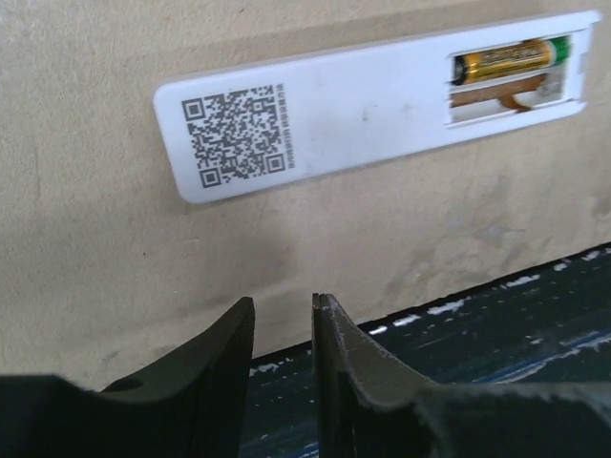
how far away is pixel x=44, y=164 from the camera in this shot
Give it in mm. Answer: 123 mm
What's the depth to pixel x=492, y=359 (mm)? Answer: 223 mm
Which object has the greater depth, pixel x=309, y=276 or pixel x=503, y=351? Answer: pixel x=503, y=351
